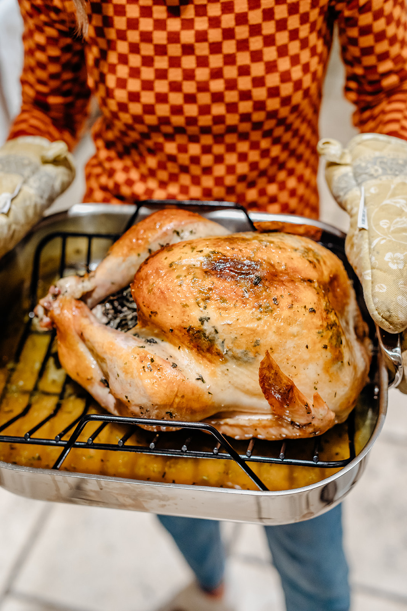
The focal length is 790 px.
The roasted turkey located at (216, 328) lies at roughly 32.8 inches from the camera.
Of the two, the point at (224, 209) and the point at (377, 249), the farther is the point at (224, 209).
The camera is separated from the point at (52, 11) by 37.4 inches.
